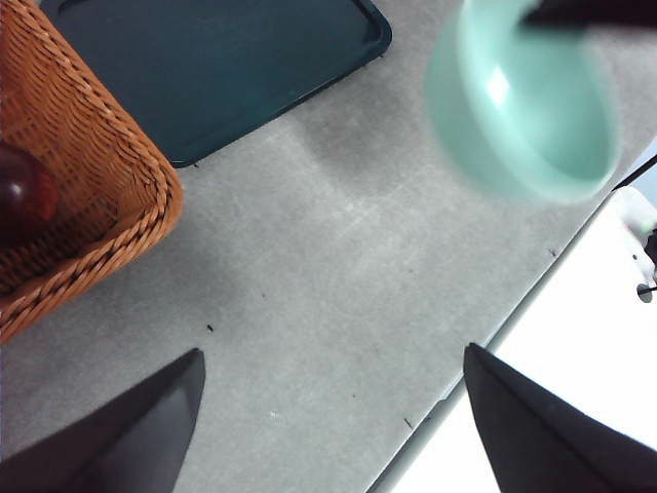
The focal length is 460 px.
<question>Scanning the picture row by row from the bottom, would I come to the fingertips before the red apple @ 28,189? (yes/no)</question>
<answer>Yes</answer>
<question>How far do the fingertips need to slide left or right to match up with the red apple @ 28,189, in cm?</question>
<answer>Left by 16.5 centimetres</answer>
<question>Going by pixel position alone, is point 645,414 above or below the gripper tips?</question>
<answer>Below</answer>
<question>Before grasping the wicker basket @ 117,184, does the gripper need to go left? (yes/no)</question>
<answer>Yes</answer>
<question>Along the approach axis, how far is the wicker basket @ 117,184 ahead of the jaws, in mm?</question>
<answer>Roughly 186 millimetres</answer>
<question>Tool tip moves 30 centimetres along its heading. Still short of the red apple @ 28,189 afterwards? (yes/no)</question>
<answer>No</answer>
